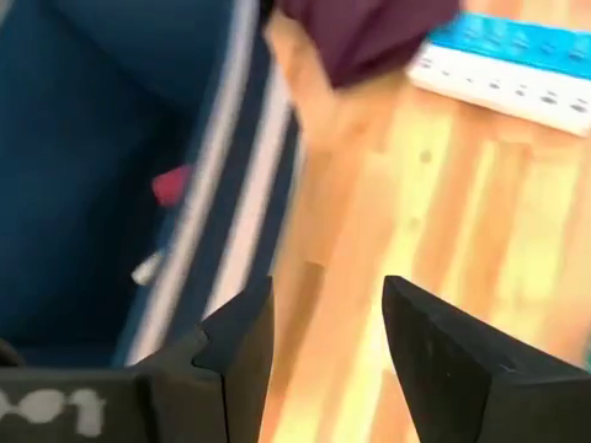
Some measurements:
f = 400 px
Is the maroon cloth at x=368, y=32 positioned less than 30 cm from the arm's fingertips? nope
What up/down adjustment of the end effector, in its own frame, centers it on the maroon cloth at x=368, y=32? up by 10.9 cm
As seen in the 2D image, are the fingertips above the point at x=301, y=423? yep
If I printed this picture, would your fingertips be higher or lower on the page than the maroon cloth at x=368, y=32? lower
